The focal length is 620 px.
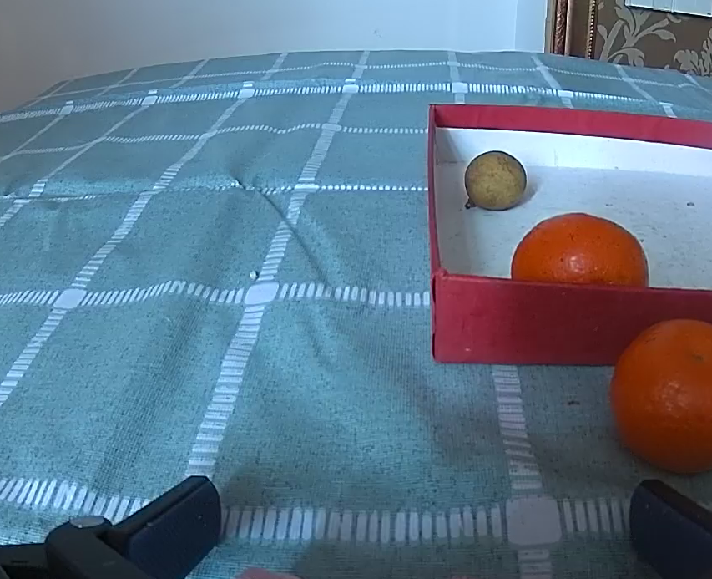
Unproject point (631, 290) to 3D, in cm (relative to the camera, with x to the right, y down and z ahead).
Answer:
(8.2, -0.1, 17.4)

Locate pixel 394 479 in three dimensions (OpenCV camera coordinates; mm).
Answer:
(10, 51, 160)

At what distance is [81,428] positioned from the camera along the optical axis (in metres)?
0.182

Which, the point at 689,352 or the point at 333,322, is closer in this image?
the point at 689,352

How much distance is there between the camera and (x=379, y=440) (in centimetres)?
17.3

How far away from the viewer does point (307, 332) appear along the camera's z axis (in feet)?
0.719

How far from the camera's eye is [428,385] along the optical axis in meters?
0.193

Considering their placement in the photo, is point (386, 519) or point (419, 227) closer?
point (386, 519)

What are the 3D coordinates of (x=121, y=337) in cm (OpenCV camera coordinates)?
(-8.9, 1.7, 22.3)

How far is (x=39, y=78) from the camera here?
0.798 m

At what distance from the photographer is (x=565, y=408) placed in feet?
0.592

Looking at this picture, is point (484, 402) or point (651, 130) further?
point (651, 130)

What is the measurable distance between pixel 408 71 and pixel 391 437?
0.464 m

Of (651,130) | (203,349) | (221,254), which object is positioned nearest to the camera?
(203,349)

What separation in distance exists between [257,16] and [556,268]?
77.1cm

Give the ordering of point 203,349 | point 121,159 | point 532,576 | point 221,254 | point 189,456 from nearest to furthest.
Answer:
point 532,576
point 189,456
point 203,349
point 221,254
point 121,159

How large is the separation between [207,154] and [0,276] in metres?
0.159

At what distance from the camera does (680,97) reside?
0.513 m

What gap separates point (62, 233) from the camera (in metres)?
0.305

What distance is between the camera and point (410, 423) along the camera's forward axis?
0.586ft

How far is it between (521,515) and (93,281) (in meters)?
0.206

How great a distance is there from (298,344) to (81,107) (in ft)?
1.460

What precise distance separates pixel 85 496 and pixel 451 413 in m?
0.110
